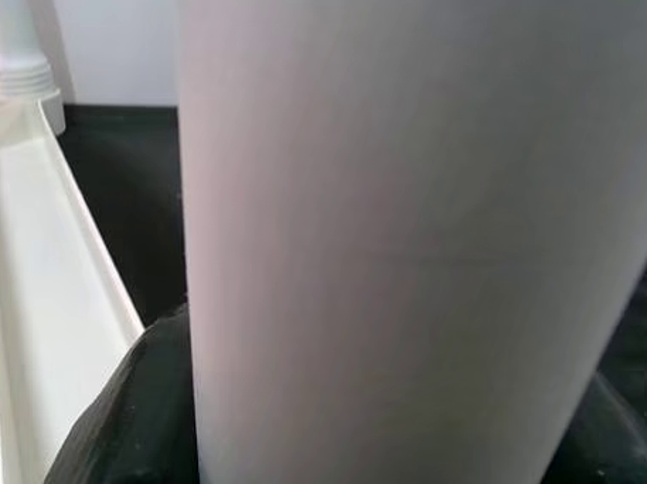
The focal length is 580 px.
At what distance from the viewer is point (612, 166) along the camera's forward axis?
48 millimetres

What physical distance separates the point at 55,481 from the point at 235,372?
2.3cm

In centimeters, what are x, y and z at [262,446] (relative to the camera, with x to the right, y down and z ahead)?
(-0.6, 1.9, 5.2)

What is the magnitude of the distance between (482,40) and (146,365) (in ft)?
0.158

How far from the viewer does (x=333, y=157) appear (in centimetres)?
4.5

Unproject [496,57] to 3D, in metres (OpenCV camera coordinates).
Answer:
(0.012, -0.013, 0.041)

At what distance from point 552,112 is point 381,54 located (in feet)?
0.045

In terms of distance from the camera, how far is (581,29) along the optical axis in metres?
0.042

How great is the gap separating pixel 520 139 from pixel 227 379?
3.2 centimetres

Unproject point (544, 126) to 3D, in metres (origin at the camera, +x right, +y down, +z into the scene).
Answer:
(0.016, -0.009, 0.044)

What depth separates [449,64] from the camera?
0.136 ft

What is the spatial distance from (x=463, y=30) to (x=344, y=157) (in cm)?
1.2

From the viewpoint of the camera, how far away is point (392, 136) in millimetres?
44

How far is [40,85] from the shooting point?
46.4cm

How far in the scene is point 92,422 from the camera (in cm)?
5.9

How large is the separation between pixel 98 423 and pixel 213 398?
0.014 m

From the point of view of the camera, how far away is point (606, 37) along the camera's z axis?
0.042 m

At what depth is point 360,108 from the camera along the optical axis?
4.3cm
